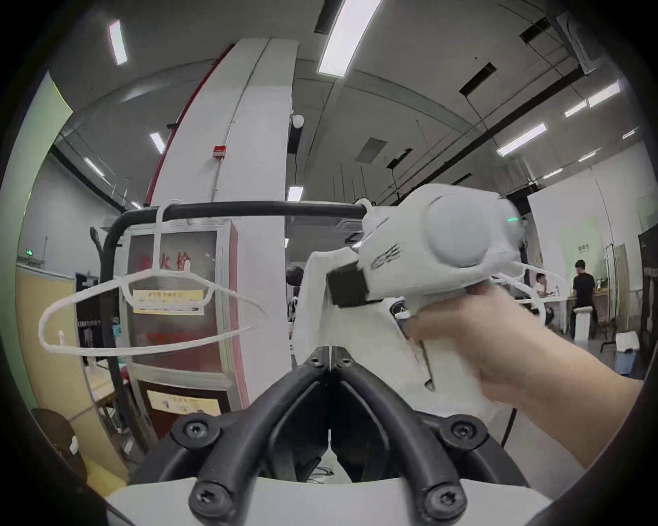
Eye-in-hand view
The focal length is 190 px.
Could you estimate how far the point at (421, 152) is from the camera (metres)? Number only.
3.931
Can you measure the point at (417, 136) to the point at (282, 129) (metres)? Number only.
3.529
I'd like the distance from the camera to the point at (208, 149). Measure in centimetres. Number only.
113.9
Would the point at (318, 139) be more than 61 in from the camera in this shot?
yes
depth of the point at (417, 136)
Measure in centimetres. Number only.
339.7
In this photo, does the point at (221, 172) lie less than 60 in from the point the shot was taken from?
yes
